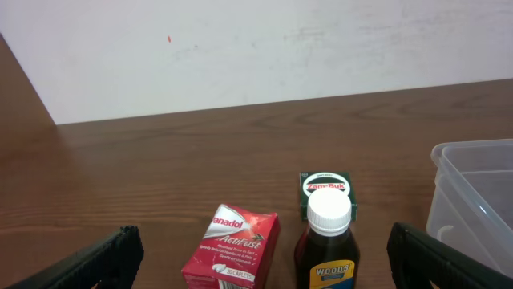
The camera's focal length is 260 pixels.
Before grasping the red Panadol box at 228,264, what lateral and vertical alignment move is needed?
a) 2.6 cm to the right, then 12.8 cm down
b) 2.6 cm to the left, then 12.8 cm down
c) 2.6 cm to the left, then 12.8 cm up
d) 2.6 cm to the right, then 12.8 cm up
b
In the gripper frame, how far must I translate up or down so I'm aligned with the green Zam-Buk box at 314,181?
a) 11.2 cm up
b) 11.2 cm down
b
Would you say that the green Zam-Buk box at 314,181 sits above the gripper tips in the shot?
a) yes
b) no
a
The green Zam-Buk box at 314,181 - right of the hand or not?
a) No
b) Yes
b
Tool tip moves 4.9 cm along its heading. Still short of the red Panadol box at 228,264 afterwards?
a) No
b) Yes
b
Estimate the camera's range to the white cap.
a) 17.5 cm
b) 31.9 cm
a
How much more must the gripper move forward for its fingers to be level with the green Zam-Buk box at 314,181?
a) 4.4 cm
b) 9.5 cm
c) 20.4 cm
c
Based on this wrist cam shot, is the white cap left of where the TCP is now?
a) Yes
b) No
b
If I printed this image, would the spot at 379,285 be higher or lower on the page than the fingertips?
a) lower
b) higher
a
